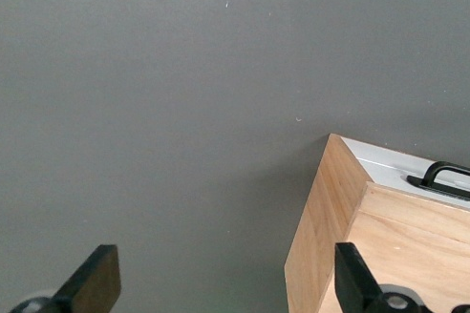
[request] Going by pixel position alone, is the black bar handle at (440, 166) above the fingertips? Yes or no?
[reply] yes
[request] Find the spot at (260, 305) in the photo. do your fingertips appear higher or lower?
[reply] higher
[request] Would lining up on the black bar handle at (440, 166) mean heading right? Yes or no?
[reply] yes
